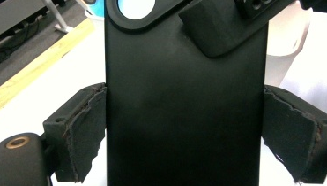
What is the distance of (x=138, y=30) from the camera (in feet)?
0.28

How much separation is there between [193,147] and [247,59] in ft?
0.15

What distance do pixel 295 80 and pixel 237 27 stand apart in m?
0.24

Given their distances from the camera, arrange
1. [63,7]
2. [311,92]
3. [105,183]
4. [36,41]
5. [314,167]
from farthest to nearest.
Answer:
[63,7] > [36,41] > [311,92] > [105,183] > [314,167]

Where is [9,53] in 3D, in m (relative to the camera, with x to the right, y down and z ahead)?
(-1.310, -0.334, 1.608)

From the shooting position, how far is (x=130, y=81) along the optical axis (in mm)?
86

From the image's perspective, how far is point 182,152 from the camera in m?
0.09

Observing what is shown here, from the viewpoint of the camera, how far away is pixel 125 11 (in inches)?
3.52

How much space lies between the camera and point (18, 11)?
137.3 cm

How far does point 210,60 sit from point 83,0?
0.831ft

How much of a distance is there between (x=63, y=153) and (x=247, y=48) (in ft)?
0.27

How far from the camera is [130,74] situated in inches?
3.39

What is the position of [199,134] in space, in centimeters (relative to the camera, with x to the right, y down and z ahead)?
(1.6, 1.9, 8.8)

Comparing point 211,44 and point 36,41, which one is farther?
point 36,41

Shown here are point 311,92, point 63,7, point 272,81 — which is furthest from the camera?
point 63,7

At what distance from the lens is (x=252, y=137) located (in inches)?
3.40

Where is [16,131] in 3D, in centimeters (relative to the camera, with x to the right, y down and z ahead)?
(-22.0, 5.7, 28.6)

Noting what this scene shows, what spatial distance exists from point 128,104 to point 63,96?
0.27 meters

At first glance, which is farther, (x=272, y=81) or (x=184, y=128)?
(x=272, y=81)

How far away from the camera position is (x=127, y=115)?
0.291ft

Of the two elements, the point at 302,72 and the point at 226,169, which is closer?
the point at 226,169

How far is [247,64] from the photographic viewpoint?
0.08 meters

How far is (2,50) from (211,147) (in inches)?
84.00
